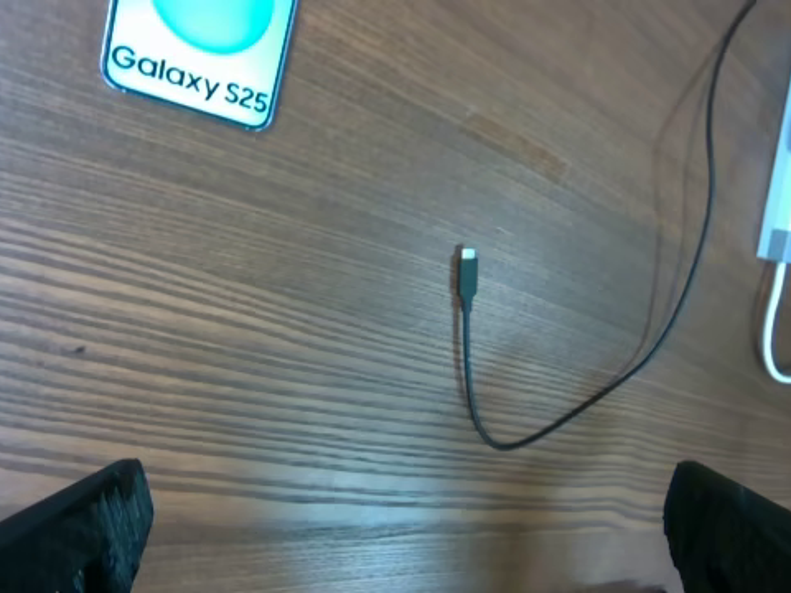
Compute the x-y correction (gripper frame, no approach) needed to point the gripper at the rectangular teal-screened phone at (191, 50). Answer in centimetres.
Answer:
left: 9.4 centimetres / up: 6.8 centimetres
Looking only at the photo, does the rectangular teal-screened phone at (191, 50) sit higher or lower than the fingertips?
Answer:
higher
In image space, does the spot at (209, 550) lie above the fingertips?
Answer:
no
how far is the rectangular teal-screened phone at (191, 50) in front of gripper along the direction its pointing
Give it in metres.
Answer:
0.178 metres
